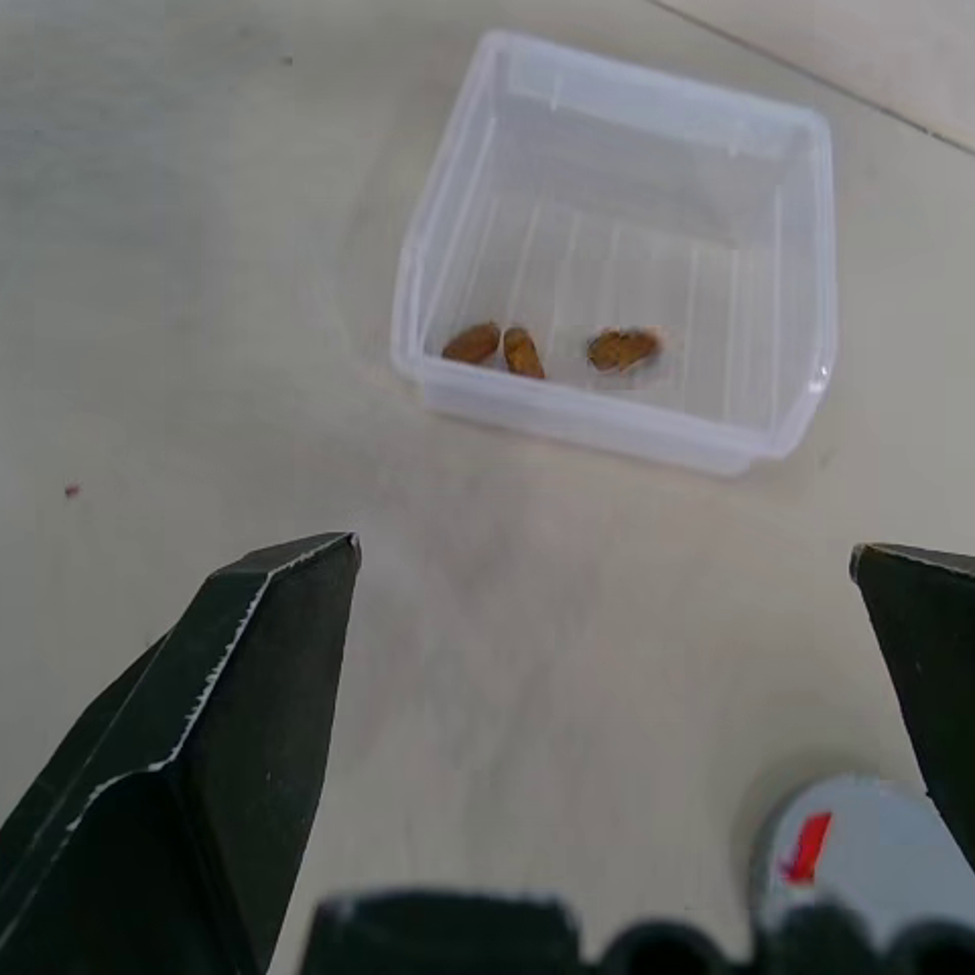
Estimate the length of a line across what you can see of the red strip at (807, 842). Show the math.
Physical size ≈ 1.5 cm
Endpoints: (796, 881), (815, 815)
Apparent size = sqrt((815 - 796)^2 + (881 - 815)^2) = 69 px
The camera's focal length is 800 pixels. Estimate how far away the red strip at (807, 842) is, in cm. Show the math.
Distance = focal length * physical size / apparent size = 800 * 1.5 / 69 = 17.4 cm
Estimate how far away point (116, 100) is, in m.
0.26
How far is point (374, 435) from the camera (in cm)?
21.8
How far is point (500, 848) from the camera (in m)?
0.17
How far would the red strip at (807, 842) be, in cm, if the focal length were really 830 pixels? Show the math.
Distance = focal length * physical size / apparent size = 830 * 1.5 / 69 = 18.0 cm
